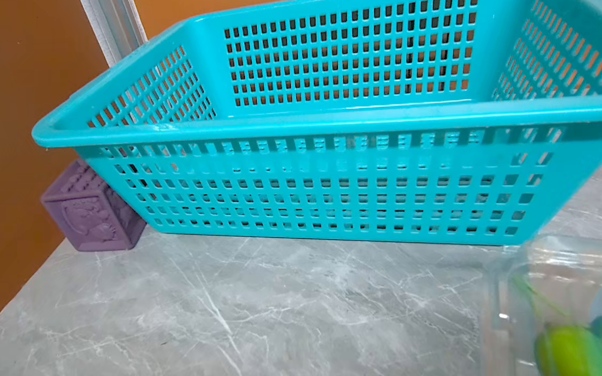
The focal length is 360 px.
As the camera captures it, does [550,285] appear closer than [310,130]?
No

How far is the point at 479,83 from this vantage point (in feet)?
1.256

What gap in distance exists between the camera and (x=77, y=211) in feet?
0.904

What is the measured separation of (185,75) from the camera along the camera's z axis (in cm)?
40.6

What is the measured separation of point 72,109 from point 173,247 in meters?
0.119

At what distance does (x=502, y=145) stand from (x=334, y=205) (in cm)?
9.9

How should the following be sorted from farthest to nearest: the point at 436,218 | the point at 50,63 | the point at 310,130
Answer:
1. the point at 50,63
2. the point at 436,218
3. the point at 310,130

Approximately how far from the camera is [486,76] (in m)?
0.376

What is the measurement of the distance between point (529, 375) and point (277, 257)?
16.1 cm

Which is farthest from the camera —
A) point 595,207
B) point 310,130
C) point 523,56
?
point 523,56

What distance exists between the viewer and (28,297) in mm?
259

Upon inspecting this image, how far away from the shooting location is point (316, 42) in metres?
0.401

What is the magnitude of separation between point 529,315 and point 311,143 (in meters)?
0.150

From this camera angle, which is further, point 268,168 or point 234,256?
point 234,256

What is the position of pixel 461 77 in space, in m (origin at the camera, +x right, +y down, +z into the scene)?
(0.161, -0.102, 0.387)

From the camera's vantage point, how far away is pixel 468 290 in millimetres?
219

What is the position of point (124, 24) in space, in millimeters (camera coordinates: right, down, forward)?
(-232, -198, 483)

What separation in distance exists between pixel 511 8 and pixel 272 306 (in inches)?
12.60

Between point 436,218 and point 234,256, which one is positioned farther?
point 234,256

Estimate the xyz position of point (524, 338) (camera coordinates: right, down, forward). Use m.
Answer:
(0.118, 0.076, 0.191)

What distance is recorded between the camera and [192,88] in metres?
0.413

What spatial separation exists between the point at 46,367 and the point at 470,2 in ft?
1.427

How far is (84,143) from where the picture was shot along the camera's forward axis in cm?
21.7
